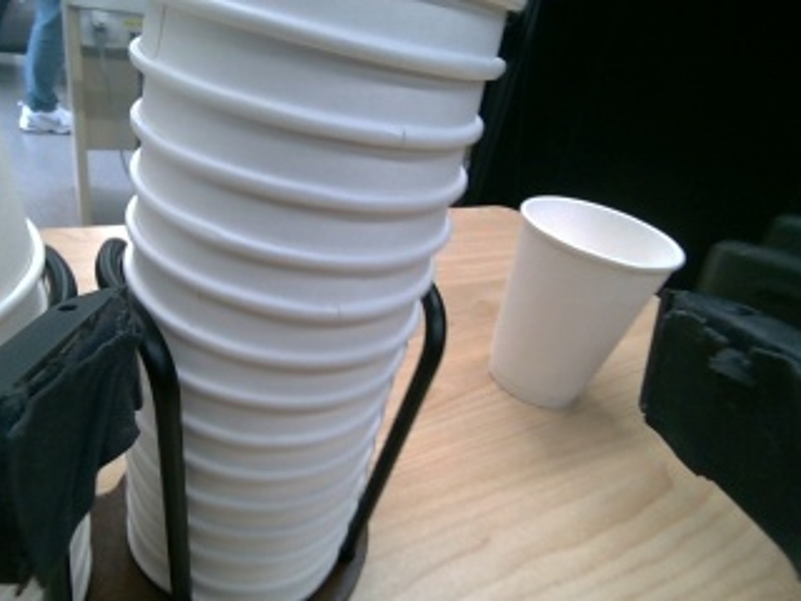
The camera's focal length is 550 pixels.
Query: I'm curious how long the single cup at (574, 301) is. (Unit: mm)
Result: Approx. 124 mm.
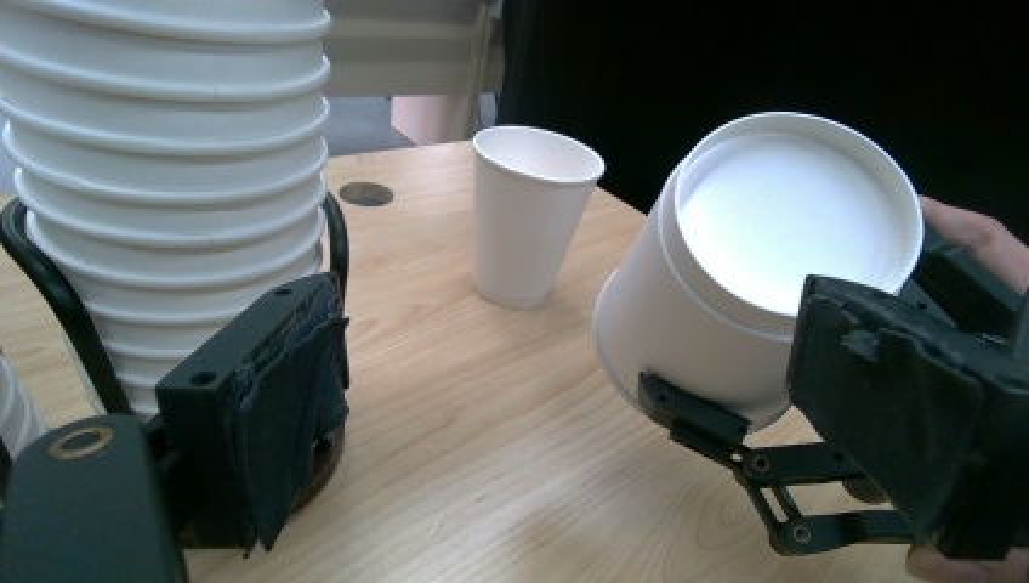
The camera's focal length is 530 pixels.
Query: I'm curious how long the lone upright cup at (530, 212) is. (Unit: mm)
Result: Approx. 125 mm.
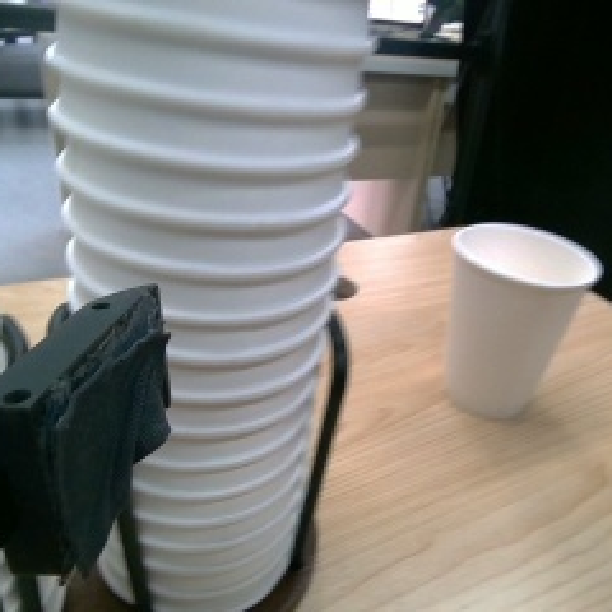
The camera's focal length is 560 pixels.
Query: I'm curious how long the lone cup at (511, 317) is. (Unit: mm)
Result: Approx. 127 mm.
